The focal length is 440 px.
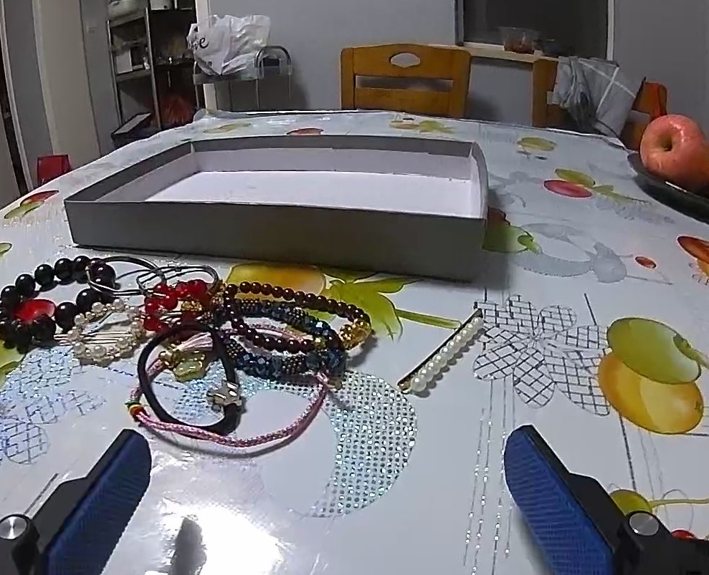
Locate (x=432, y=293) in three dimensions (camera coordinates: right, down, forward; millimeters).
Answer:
(40, 3, 225)

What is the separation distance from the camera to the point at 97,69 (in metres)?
2.104

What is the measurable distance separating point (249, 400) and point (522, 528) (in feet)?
0.347

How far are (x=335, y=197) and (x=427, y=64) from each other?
108.6 cm

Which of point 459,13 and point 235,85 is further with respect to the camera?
point 235,85

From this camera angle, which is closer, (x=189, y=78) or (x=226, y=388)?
(x=226, y=388)

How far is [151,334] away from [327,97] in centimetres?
145.6

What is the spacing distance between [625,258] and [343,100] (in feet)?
4.106

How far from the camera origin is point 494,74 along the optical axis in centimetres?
126.8

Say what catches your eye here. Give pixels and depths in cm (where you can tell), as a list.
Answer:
- shallow grey cardboard tray [286, 234]: 24.4 cm
- heaped bead-and-cord bracelets [214, 338]

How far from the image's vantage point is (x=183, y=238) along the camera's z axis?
0.859 ft

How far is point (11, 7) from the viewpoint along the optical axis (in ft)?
5.072

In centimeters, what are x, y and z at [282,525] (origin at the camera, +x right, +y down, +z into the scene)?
(-2.0, 6.8, 11.3)

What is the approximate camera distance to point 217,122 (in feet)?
2.428

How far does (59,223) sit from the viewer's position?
0.349 m

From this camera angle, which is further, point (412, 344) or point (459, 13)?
point (459, 13)

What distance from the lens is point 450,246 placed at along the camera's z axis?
225mm

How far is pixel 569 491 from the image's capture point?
79 mm
